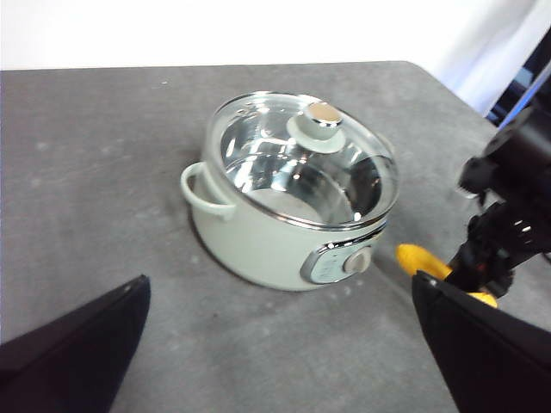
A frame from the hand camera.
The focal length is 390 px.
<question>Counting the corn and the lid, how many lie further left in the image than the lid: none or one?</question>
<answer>none</answer>
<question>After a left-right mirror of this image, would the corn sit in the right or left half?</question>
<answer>left</answer>
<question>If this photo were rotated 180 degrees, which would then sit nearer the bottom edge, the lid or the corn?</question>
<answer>the lid</answer>
